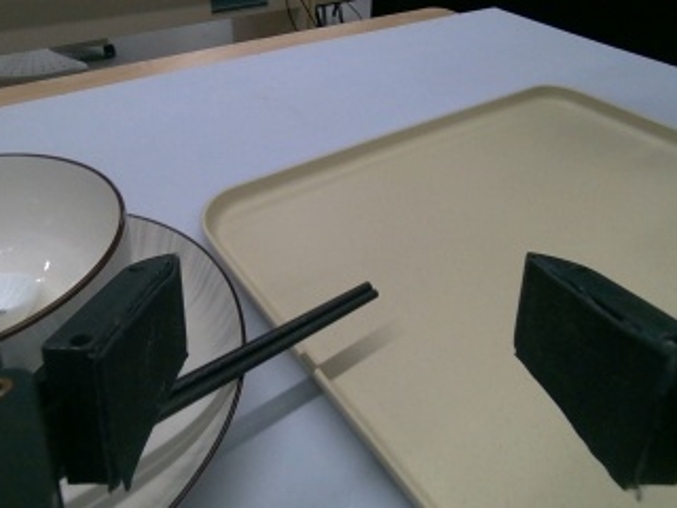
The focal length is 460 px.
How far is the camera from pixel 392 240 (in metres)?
0.276

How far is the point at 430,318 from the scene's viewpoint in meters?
0.235

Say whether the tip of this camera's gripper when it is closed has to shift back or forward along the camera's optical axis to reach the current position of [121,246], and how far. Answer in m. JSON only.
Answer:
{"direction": "forward", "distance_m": 0.046}

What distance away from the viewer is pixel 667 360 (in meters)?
0.068

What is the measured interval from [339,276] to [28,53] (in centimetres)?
194.8

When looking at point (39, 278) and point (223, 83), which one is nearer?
point (39, 278)

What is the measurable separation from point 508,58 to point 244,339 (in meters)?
0.483

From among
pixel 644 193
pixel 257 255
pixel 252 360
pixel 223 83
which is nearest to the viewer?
pixel 252 360

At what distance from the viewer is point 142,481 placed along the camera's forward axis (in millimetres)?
158

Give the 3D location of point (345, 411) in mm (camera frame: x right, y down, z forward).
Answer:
(3, 63, 185)

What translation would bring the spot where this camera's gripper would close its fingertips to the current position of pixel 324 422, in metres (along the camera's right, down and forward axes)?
(-0.007, 0.062, 0.077)

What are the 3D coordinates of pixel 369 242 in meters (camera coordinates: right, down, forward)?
(0.017, -0.007, 0.273)

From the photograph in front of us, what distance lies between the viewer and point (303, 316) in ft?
0.602

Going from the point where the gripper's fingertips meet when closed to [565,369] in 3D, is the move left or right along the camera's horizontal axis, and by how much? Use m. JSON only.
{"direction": "right", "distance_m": 0.041}

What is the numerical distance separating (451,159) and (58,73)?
1693 millimetres

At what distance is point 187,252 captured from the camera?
0.218m

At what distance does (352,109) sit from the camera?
0.404 m

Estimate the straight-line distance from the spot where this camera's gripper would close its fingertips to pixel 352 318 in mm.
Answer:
118

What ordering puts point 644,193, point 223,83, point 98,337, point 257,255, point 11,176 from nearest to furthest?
point 98,337 → point 11,176 → point 257,255 → point 644,193 → point 223,83

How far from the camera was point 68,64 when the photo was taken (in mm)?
1575

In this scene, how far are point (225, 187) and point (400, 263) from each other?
128 millimetres

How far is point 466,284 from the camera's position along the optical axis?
25.5 cm

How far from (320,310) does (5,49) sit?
55.03 inches

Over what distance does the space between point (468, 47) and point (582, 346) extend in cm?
53.8

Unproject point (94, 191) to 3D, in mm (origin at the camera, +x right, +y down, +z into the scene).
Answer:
(-103, -26, 185)

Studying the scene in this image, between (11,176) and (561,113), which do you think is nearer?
(11,176)

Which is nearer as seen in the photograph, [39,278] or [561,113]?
[39,278]
